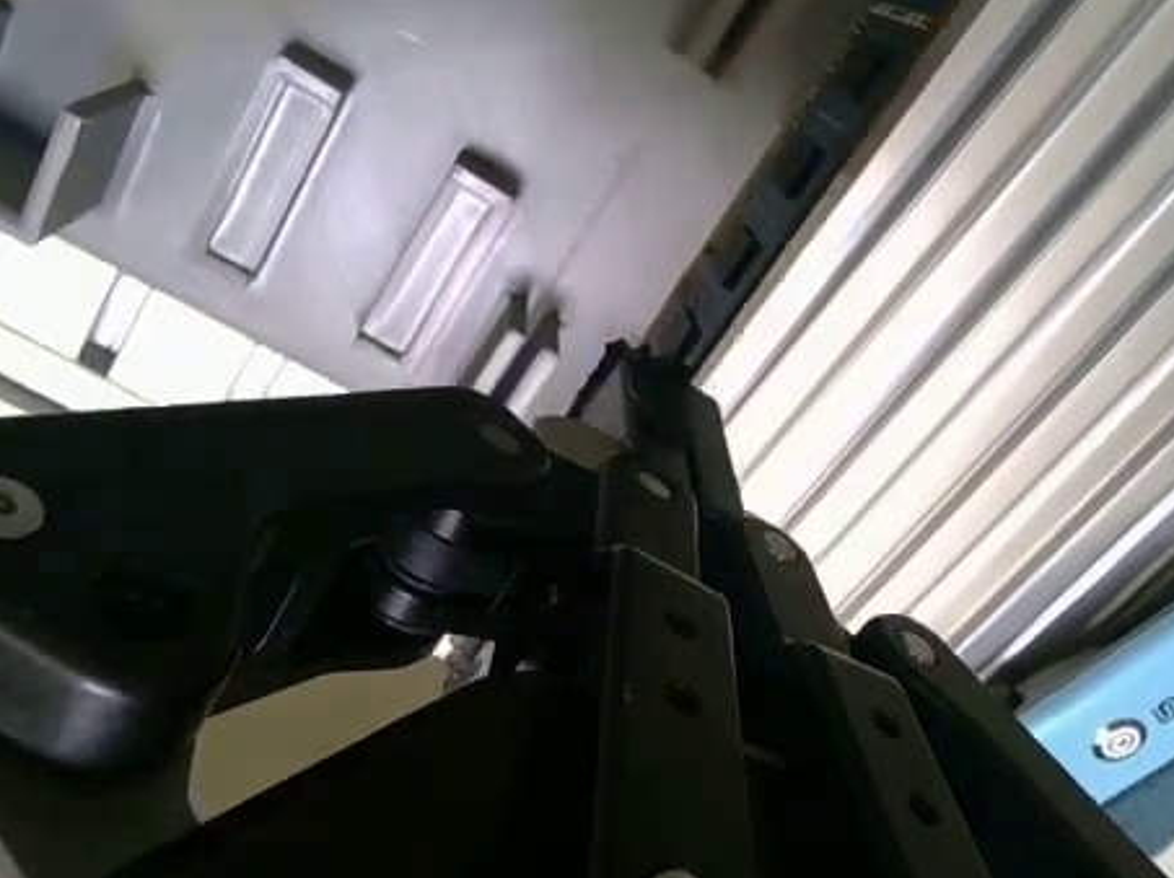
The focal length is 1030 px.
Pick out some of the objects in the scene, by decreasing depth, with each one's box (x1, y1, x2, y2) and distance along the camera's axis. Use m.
1. silver metal bar: [363, 153, 513, 357]; 0.259 m
2. silver metal bar: [207, 44, 352, 277]; 0.242 m

